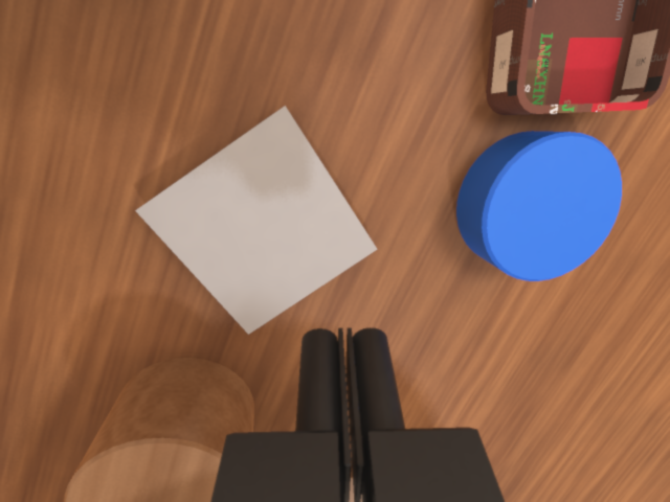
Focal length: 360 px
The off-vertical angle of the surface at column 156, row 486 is 90°.
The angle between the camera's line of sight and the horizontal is 69°.
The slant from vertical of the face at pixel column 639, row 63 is 0°.
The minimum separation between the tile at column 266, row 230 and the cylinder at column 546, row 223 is 3.6 centimetres.
